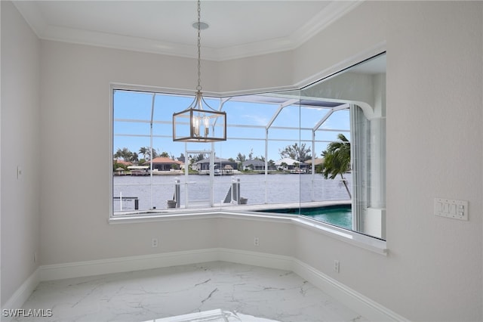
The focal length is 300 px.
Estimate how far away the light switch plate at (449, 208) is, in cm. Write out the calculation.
Edges: (434, 207), (468, 211)
Real span ≈ 21.5 cm
Apparent span = √((468 - 434)² + (211 - 207)²) = 34 px
Distance from the camera = focal length × real span / apparent span = 300 × 21.5 / 34 = 189.7 cm
